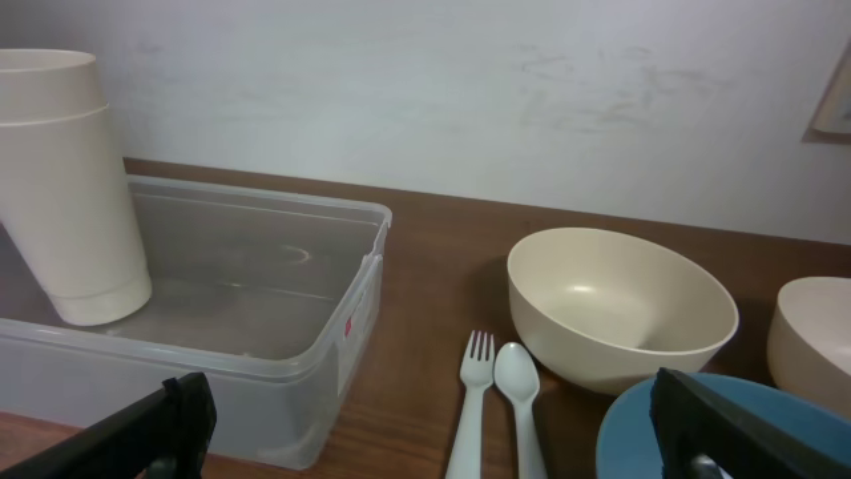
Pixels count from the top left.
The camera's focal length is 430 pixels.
At what distance from the camera does the container at 258,313 appear?
1) 38.2cm
2) 18.9cm
1
Which direction, left or right, aligns the end effector with the container at 258,313?
1) left
2) right
1
gap between jaw tips and the blue bowl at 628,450?
1) 18.8cm
2) 28.0cm
3) 41.7cm
1
How far does the hand need to go straight ahead to be even with the fork?
1) 18.8cm
2) 36.2cm
3) 9.7cm
4) 69.9cm
1
How far apart sideways are the gripper tips and the fork, and in what direction?
1) right: 4.1cm
2) left: 4.1cm
1
